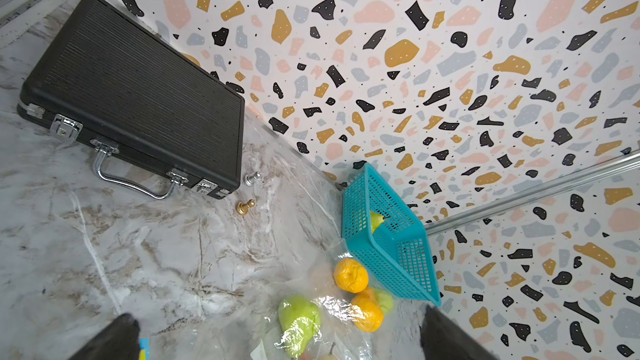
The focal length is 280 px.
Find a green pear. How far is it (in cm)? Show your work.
Pixel: (299, 316)
Opposite edges: (281, 328), (320, 322)
Span in the image = √((320 − 281)² + (328 − 322)²) = 39 px
Actual span ≈ 6.7 cm
Distance = focal length × actual span / span in the image = 280 × 6.7 / 39 = 48.1 cm
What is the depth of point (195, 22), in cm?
55.6
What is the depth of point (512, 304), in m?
0.774
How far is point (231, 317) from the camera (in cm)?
43.7
